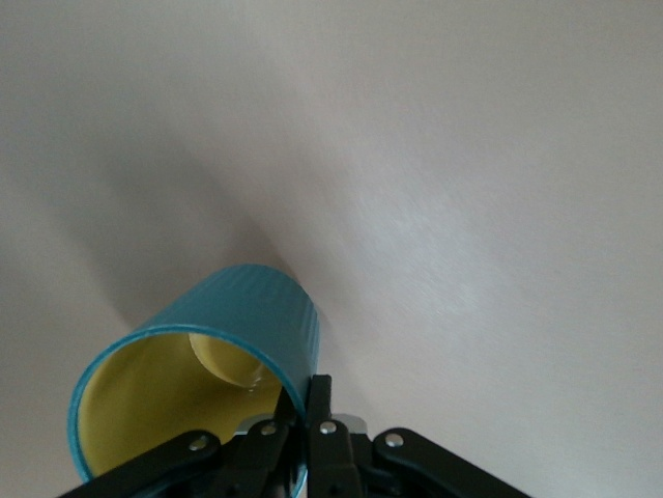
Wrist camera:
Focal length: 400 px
I'm wondering how far the cup near 201,384 is from pixel 122,368. Report lengths in centimetres. 5.5
I'm wondering how far pixel 646,408 is from pixel 111,68. Report lengths in centimetres. 37.8
I'm wondering how far pixel 213,383 is from pixel 263,446. Report lengths in centimetres. 11.9
I'm wondering how far pixel 631,286 is from pixel 275,82. Report lengths in centimetres. 24.2
From where this photo was taken, how far away is the cup near 201,384 in centimetres? 21.2
